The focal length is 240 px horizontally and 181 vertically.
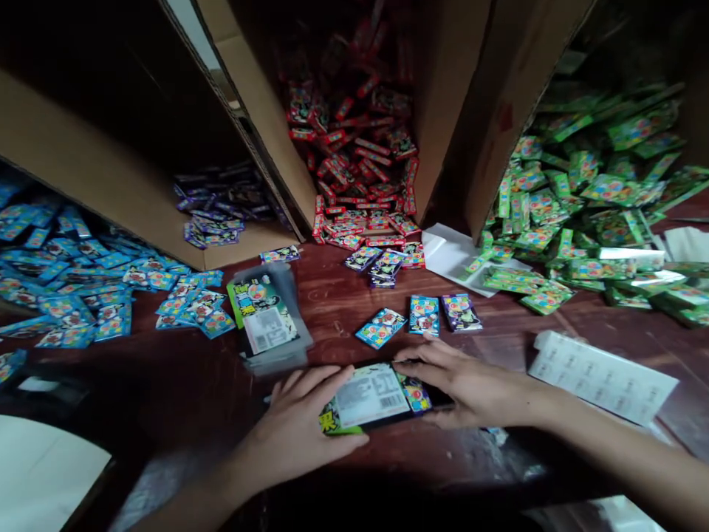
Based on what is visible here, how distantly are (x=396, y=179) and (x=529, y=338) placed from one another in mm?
497

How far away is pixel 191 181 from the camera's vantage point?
2.007 ft

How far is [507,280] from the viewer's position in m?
0.410

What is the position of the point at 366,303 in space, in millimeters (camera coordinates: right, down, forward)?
(23, 93, 440)

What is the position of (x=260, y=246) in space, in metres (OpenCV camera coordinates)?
(-0.228, -0.062, 0.576)

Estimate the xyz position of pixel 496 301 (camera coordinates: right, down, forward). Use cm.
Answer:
(25.7, 8.5, 42.1)

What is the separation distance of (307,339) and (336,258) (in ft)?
0.755

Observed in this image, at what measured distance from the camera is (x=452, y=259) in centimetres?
48.1

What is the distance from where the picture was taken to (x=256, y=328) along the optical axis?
0.394 meters

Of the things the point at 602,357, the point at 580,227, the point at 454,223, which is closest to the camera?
the point at 602,357

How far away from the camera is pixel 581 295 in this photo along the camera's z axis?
1.359 feet

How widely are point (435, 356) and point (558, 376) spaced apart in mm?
204

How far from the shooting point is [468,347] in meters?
0.369

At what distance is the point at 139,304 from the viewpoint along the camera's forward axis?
1.605ft

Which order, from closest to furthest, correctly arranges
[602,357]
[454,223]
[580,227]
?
[602,357] → [580,227] → [454,223]

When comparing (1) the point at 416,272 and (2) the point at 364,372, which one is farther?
(1) the point at 416,272

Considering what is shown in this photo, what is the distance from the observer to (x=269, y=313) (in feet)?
1.345

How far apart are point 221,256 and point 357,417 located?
0.500m

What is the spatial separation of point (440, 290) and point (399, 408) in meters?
0.250

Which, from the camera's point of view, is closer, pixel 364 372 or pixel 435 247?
pixel 364 372

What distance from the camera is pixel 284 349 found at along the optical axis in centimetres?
37.6

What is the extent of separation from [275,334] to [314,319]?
7.2cm
